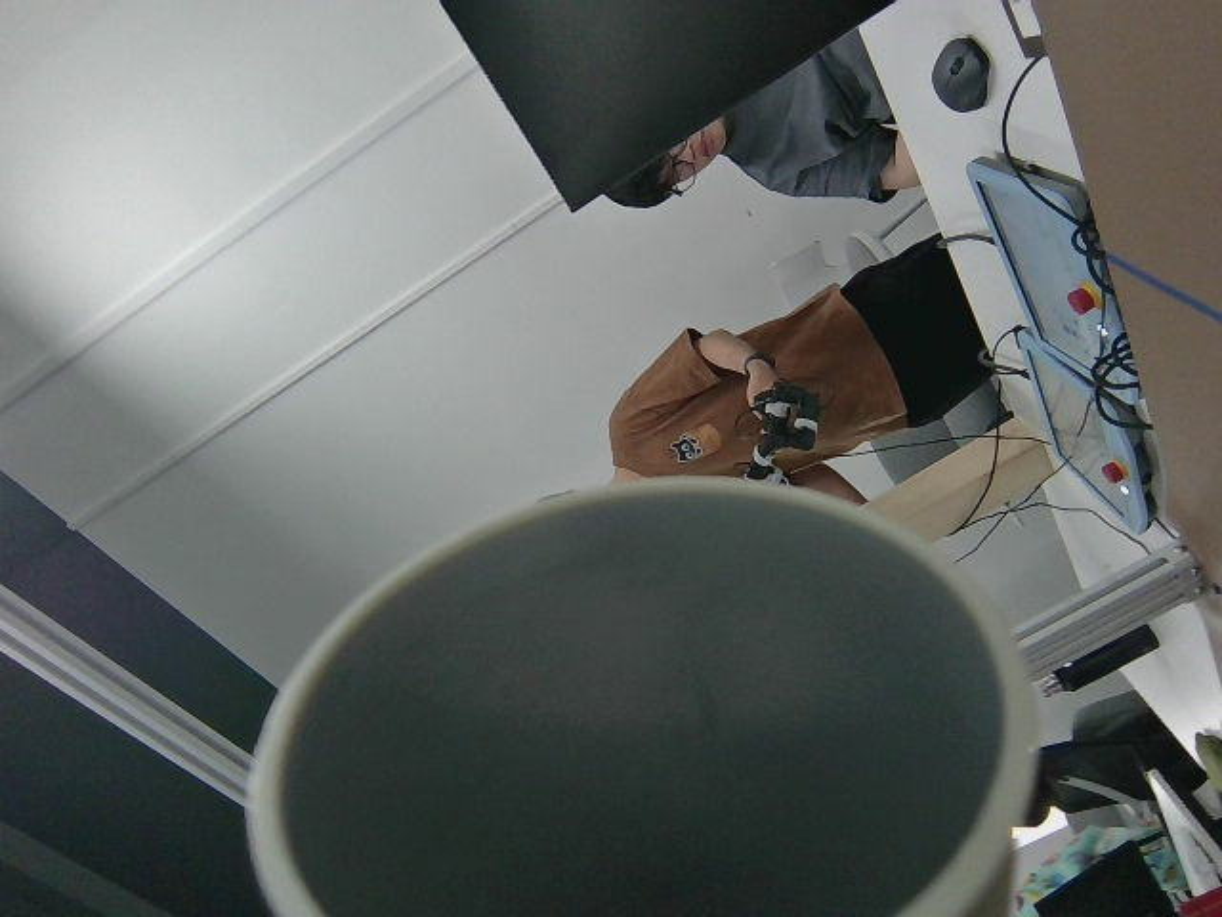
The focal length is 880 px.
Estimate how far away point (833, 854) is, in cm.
13.7
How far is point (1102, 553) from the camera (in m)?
1.657
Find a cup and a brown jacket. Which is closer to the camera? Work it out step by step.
Cup: pixel (652, 709), depth ≈ 14.4 cm
Brown jacket: pixel (844, 367), depth ≈ 194.6 cm
Comparison: 14.4 < 194.6
Closer: cup
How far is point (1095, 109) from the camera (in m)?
0.613
